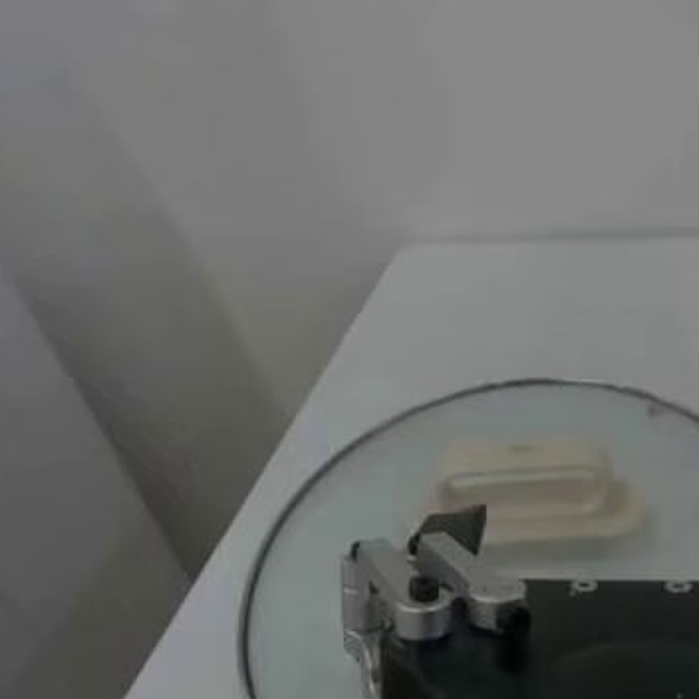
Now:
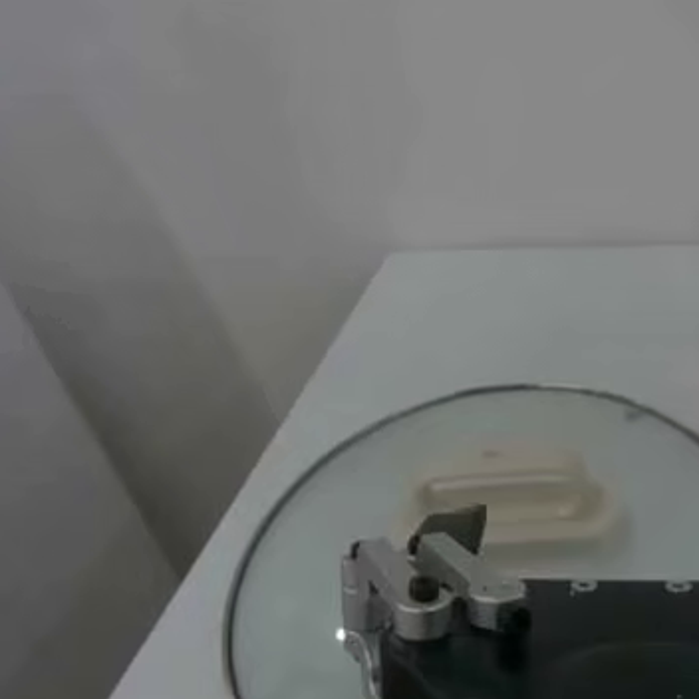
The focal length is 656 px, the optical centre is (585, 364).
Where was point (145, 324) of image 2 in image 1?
[155, 321]
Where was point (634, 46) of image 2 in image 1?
[650, 35]
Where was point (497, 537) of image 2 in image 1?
[520, 534]
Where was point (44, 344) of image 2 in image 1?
[53, 341]
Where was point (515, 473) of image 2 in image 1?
[538, 468]
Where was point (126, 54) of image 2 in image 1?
[135, 46]
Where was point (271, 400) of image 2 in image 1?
[281, 397]
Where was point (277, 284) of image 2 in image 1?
[287, 280]
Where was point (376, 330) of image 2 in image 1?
[389, 325]
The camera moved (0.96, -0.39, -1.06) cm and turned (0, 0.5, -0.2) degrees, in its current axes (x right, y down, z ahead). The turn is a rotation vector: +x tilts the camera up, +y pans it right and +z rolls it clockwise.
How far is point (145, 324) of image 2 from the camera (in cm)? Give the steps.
Same point in image 1: (155, 321)
Lens distortion: small
With the camera's turn undone = (155, 321) rotated by (0, -0.5, 0.2) degrees = (147, 319)
Parallax in y = 319 - 324 = -5 px, too small to triangulate
Depth ≈ 70.9 cm
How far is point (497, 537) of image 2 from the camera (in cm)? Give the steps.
Same point in image 1: (520, 534)
Lens distortion: small
With the camera's turn undone = (520, 534) rotated by (0, -0.5, 0.2) degrees = (514, 534)
Parallax in x = 514 - 497 = 17 px
Pixels from centre = 514 - 585 = -71 px
Depth = (focal length * move right - pixels from centre * move ahead) / parallax = (656 * 0.96 - (-71) * (-1.06)) / 17 = (629.76 - 75.26) / 17 = 554.5 / 17 = 32.6 cm
